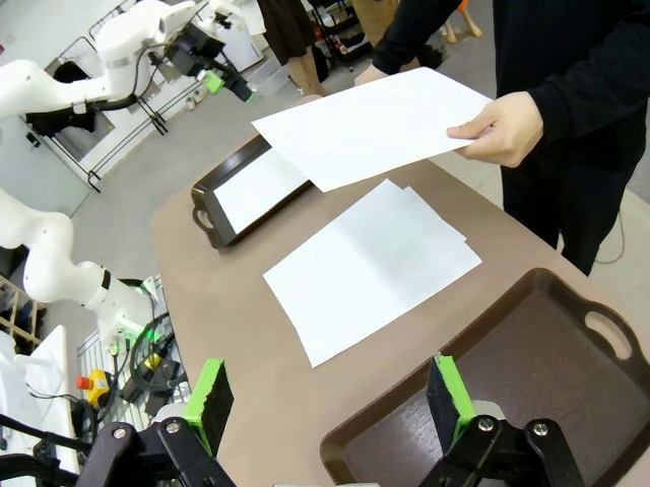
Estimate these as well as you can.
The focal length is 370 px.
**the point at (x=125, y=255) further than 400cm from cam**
Nope

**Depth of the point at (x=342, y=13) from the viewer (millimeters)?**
2520

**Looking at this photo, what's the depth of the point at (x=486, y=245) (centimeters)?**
52.2

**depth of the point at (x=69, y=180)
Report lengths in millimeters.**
3866

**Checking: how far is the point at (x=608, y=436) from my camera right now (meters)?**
0.302

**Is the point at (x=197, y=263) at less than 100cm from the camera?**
Yep

